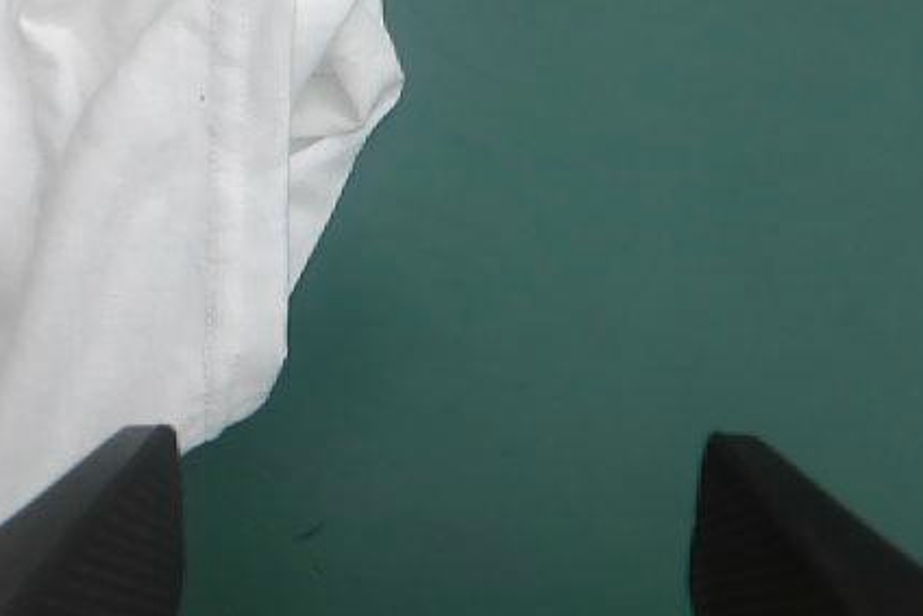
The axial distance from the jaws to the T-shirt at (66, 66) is 164 millimetres.
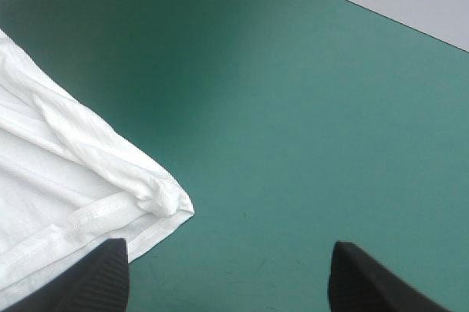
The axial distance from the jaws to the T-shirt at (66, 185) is 273 millimetres.
